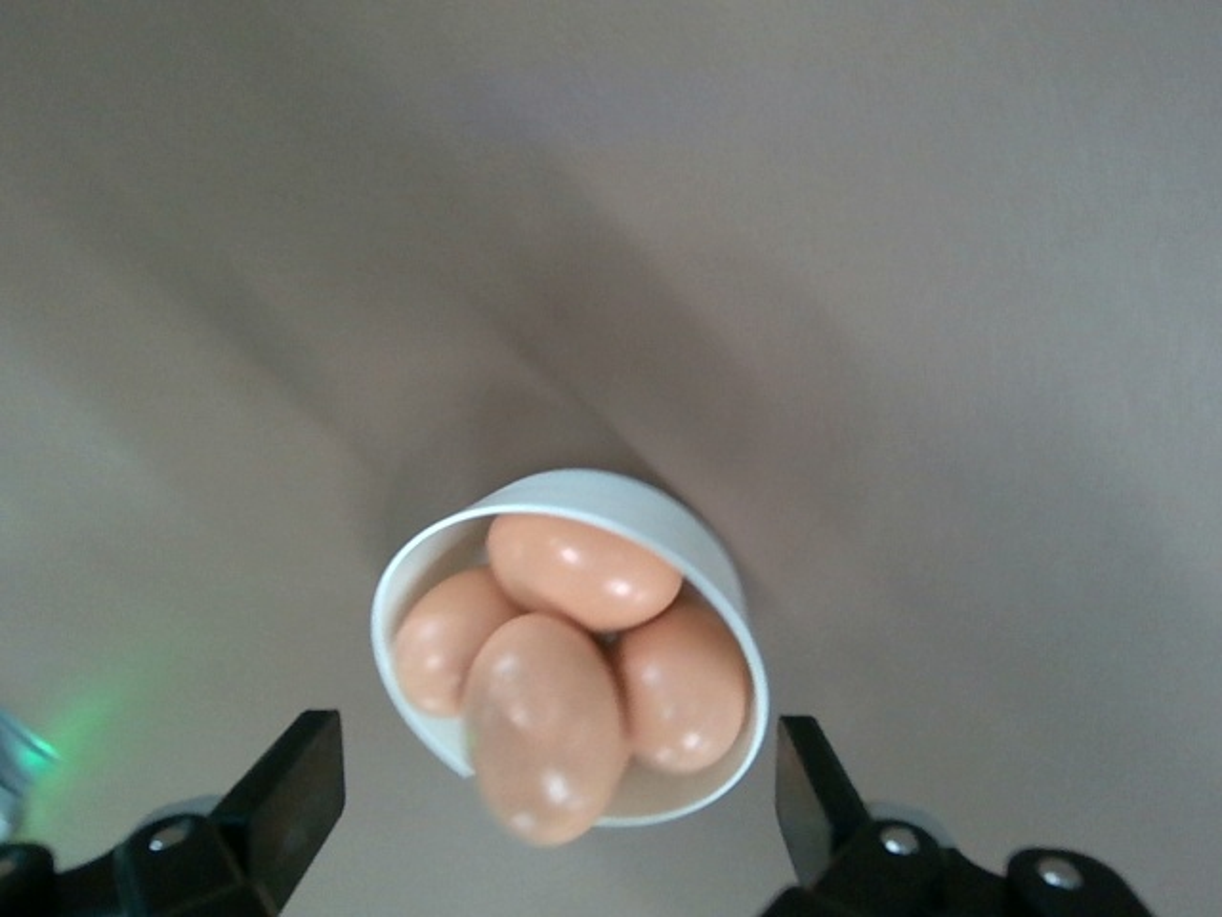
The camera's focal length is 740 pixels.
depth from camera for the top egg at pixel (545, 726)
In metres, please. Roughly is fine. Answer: Approx. 0.19 metres
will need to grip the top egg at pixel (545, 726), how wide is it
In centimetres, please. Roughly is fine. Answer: Approx. 4 centimetres
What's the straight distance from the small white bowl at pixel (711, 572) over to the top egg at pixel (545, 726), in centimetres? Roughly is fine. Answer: Approx. 6 centimetres
